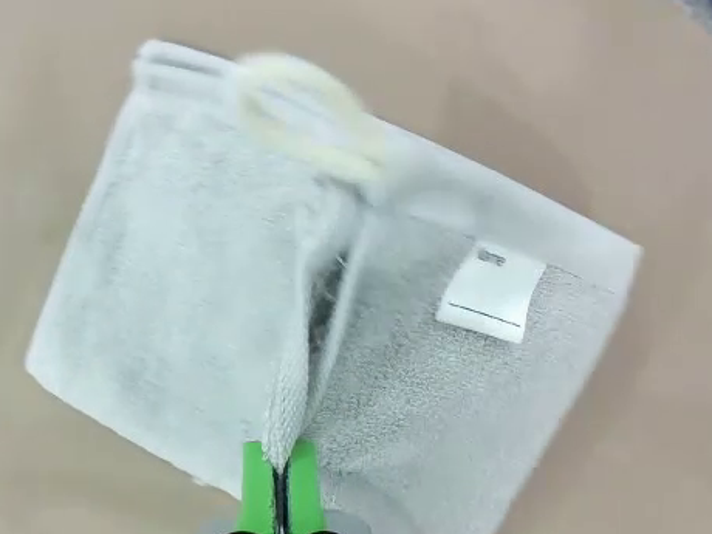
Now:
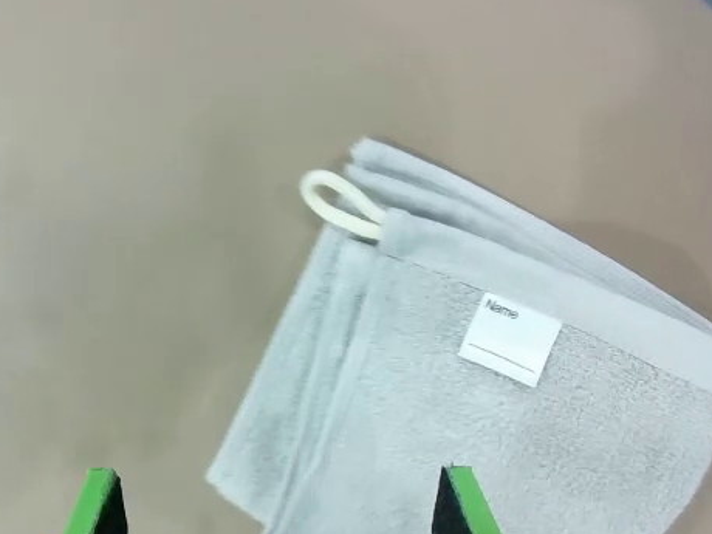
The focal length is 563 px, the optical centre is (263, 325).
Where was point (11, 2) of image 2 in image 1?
out of view
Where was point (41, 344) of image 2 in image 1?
out of view
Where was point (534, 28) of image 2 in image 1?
out of view
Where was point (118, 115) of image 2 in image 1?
out of view
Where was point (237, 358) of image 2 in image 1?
[44, 248]
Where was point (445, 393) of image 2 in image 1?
[224, 258]
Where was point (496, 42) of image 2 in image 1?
out of view
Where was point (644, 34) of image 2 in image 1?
out of view
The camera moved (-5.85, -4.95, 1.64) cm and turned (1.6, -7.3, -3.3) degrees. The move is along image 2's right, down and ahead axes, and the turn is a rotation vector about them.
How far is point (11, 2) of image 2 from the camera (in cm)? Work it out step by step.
Same point in image 1: out of view, so can't triangulate
Depth by eye ~ 25.8 cm
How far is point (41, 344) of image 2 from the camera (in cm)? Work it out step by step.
Same point in image 1: out of view, so can't triangulate
Depth by eye ~ 29.2 cm
